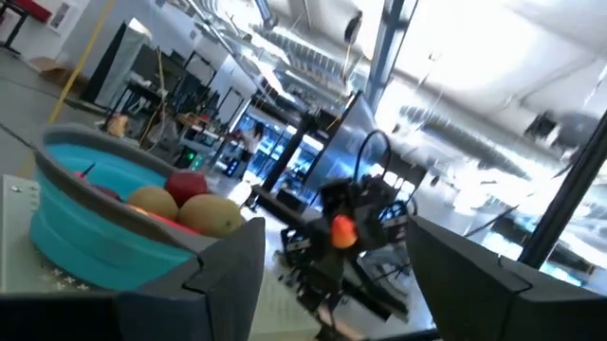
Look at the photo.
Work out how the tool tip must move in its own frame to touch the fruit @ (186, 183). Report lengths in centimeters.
left by 14.2, down by 6.9, forward by 21.5
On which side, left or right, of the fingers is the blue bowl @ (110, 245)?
left
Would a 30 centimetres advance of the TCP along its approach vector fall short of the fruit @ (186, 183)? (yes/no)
No
